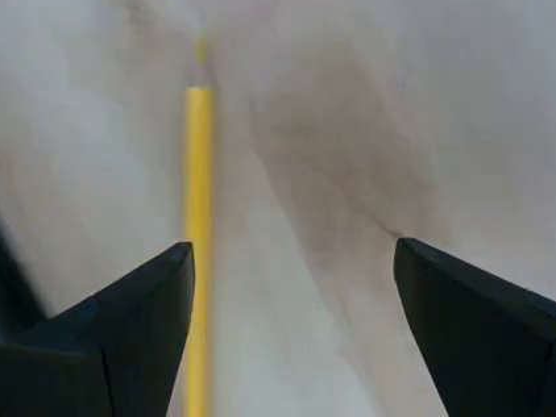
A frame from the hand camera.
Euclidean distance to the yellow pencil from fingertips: 2 inches
